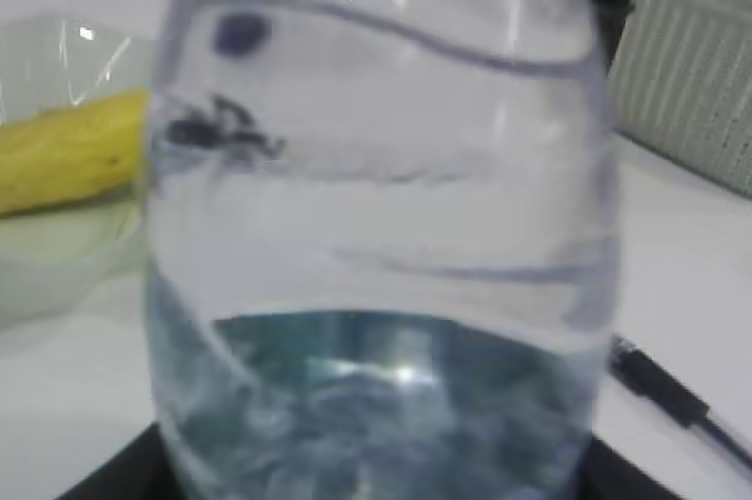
fingers to the banana at x=60, y=156 forward along the gripper's pointing direction ... 160 mm.
the banana at x=60, y=156 horizontal side vs hand ... Left.
TCP vertical move in camera frame for the banana at x=60, y=156 ... Up.
